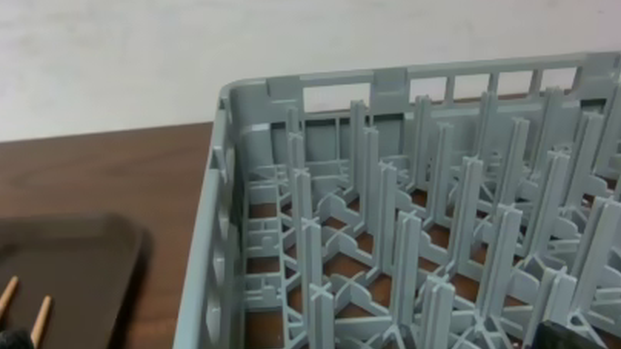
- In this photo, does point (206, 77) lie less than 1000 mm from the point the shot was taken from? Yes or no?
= Yes.
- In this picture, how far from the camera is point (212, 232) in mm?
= 245
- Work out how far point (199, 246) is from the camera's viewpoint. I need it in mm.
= 232
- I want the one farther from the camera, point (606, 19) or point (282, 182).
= point (606, 19)
